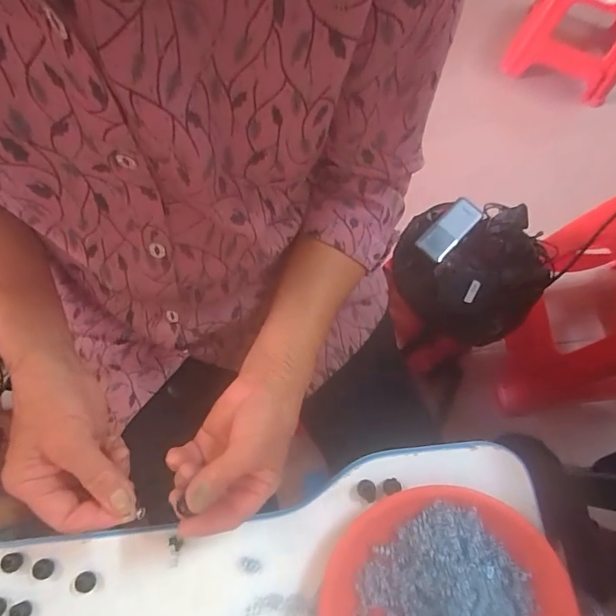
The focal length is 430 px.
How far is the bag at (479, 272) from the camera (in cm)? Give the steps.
Edge pixels: (388, 272), (551, 272)
True size ≈ 28.3 cm
Size in pixels = 551 - 388 = 163 px
Distance from the camera = focal length · true size / size in pixels = 430 · 28.3 / 163 = 74.7 cm
